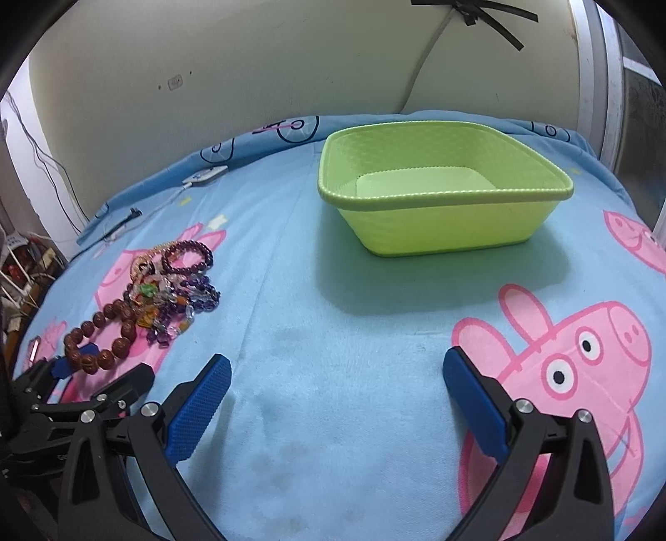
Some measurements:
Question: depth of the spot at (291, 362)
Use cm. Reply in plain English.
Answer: The z-distance from the camera to the spot at (291, 362) is 12.5 cm.

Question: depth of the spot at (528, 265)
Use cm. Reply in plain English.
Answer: The z-distance from the camera to the spot at (528, 265) is 13.2 cm.

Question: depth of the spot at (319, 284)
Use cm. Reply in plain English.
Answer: The z-distance from the camera to the spot at (319, 284) is 15.8 cm.

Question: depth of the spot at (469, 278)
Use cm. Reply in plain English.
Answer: The z-distance from the camera to the spot at (469, 278) is 13.7 cm.

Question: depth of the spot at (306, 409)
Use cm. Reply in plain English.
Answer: The z-distance from the camera to the spot at (306, 409) is 10.7 cm.

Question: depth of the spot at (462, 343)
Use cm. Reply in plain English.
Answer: The z-distance from the camera to the spot at (462, 343) is 11.3 cm.

